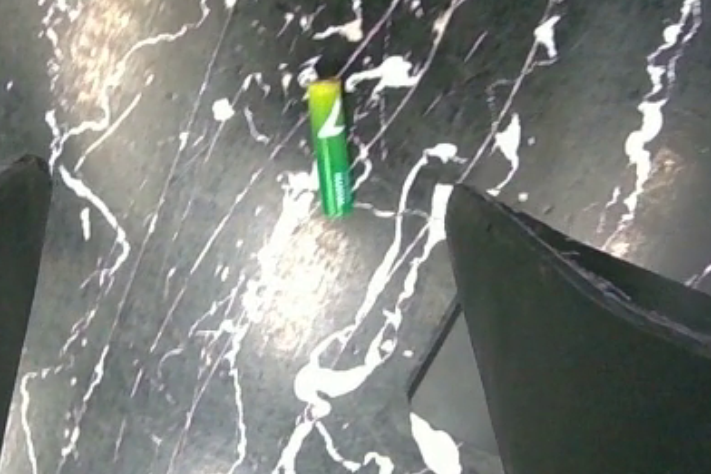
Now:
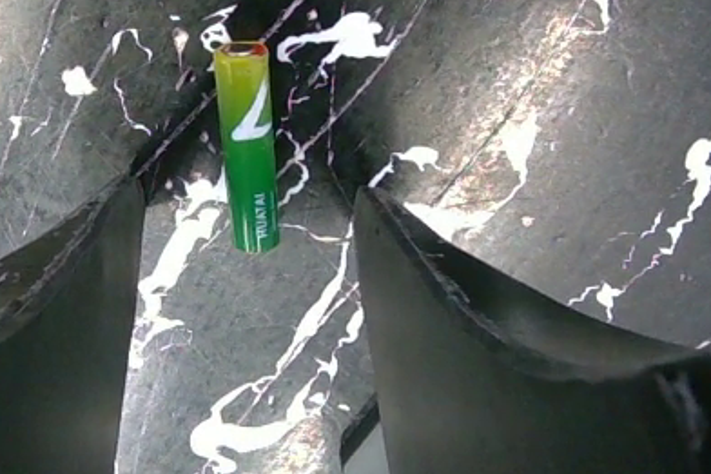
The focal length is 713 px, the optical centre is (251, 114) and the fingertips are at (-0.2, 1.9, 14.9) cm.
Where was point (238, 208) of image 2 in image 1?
[325, 184]
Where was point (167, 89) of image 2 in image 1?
[278, 113]
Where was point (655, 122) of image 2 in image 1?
[600, 122]
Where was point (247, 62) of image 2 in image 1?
[327, 85]
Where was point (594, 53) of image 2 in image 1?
[549, 76]
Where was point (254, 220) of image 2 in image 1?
[335, 192]
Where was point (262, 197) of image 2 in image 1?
[339, 175]
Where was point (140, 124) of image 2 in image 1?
[261, 135]
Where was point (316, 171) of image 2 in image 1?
[375, 164]
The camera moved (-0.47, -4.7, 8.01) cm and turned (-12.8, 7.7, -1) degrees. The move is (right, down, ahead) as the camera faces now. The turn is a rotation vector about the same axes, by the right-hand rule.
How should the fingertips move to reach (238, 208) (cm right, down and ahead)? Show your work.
Match in image 1: (325, 184)
Lens distortion: small
Corrected for the turn = (325, 184) rotated by (12.8, -7.7, 1) degrees = (229, 24)
Parallax in y = 24 - 208 = -184 px
Pixels from centre = 24 - 114 = -90 px
Depth = (focal length * move down - pixels from centre * move ahead) / parallax = (713 * (-4.7) - (-90) * 8.01) / (-184) = (-3351.1 - (-720.9)) / (-184) = -2630.2 / (-184) = 14.3 cm
Right of the camera = (x - centre x) * depth / focal length = (238 - 251) * 14.3 / 713 = -0.3 cm
Down from the camera = (y - centre y) * depth / focal length = (208 - 114) * 14.3 / 713 = 1.9 cm
Offset = (right, down, depth) - fingertips = (-0.3, 1.9, 14.3) - (-0.2, 1.9, 14.9) = (-0.1, 0.0, -0.6) cm
Between the fingers? yes
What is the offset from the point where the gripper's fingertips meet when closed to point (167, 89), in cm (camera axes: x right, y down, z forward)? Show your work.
Match in image 1: (278, 113)
Lens distortion: small
Corrected for the turn = (278, 113) rotated by (12.8, -7.7, 1) degrees = (182, -50)
Parallax in y = -50 - 89 = -139 px
Pixels from centre = -50 - 114 = -164 px
Depth = (focal length * move down - pixels from centre * move ahead) / parallax = (713 * (-4.7) - (-164) * 8.01) / (-139) = (-3351.1 - (-1313.64)) / (-139) = -2037.46 / (-139) = 14.7 cm
Right of the camera = (x - centre x) * depth / focal length = (167 - 251) * 14.7 / 713 = -1.7 cm
Down from the camera = (y - centre y) * depth / focal length = (89 - 114) * 14.7 / 713 = -0.5 cm
Offset = (right, down, depth) - fingertips = (-1.7, -0.5, 14.7) - (-0.2, 1.9, 14.9) = (-1.5, -2.4, -0.2) cm
Between the fingers? no
